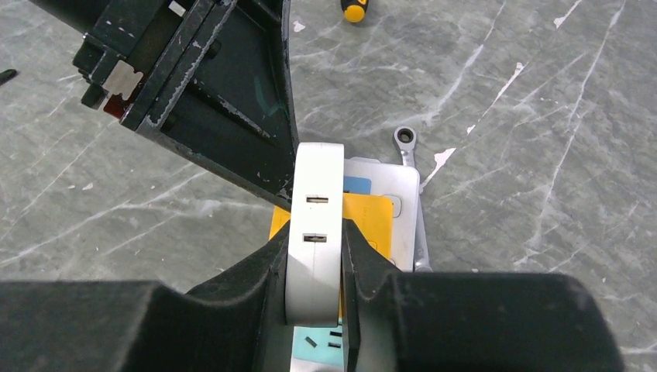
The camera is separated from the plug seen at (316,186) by 10.9 centimetres.
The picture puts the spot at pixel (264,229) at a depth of 25.2 centimetres.
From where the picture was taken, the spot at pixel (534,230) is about 25.9 centimetres away.
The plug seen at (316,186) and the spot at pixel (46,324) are 8.2 centimetres apart.
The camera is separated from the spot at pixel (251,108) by 13.5 centimetres.
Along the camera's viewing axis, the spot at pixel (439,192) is 26.6 centimetres out.
